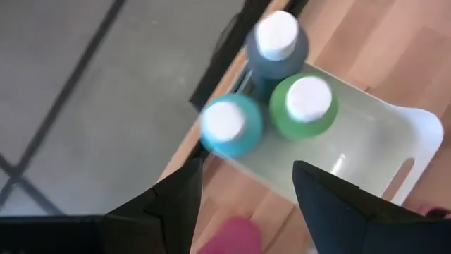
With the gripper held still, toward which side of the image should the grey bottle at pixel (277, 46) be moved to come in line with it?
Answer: Left
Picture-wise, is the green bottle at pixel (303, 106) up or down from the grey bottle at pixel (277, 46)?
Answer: Down
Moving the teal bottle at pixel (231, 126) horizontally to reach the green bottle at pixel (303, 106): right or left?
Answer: Right
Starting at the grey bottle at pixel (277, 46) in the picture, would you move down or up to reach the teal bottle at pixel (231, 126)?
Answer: Down
